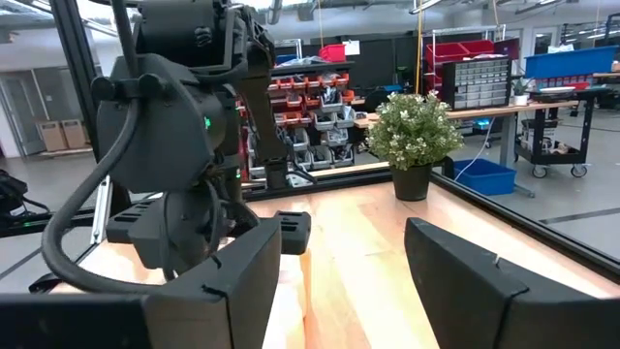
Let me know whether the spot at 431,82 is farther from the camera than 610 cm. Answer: No.
